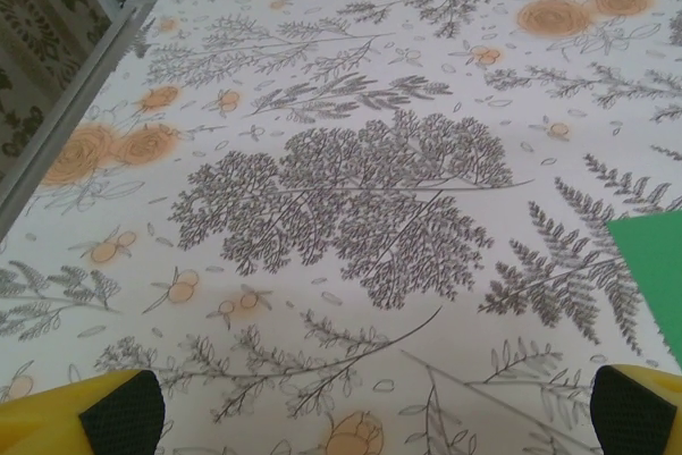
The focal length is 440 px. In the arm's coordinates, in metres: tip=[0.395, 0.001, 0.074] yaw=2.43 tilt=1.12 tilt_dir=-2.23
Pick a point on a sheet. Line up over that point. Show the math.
Sheet: pixel (326, 208)
Spot straight below the gripper: (396, 445)
Offset right in the image ≈ -0.025 m
Offset up in the image ≈ 0.097 m
Image right, in the arm's axes = (cos(yaw), sin(yaw)) = (cos(2.43), sin(2.43)) = (-0.757, 0.653)
Image up, in the arm's axes = (-sin(yaw), cos(yaw)) = (-0.653, -0.757)
Move = offset right × image right + offset up × image up = -0.025 × (-0.757, 0.653) + 0.097 × (-0.653, -0.757) = (-0.044, -0.090) m
Target = tip + move = (0.395, 0.001) + (-0.044, -0.090) = (0.351, -0.089) m
Length of the move = √((-0.044)² + (-0.090)²) = 0.100 m
Lined up to begin with (within 0.02 m)? 0.100 ≥ 0.02, so no
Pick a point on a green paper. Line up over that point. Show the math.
Green paper: pixel (674, 252)
Spot straight below the gripper: (396, 445)
Offset right in the image ≈ 0.109 m
Offset up in the image ≈ 0.061 m
Image right, in the arm's axes = (cos(yaw), sin(yaw)) = (cos(2.43), sin(2.43)) = (-0.757, 0.653)
Image up, in the arm's axes = (-sin(yaw), cos(yaw)) = (-0.653, -0.757)
Move = offset right × image right + offset up × image up = 0.109 × (-0.757, 0.653) + 0.061 × (-0.653, -0.757) = (-0.122, 0.025) m
Target = tip + move = (0.395, 0.001) + (-0.122, 0.025) = (0.273, 0.026) m
Length of the move = √((-0.122)² + 0.025²) = 0.125 m
Lined up to begin with (within 0.02 m)? 0.125 ≥ 0.02, so no
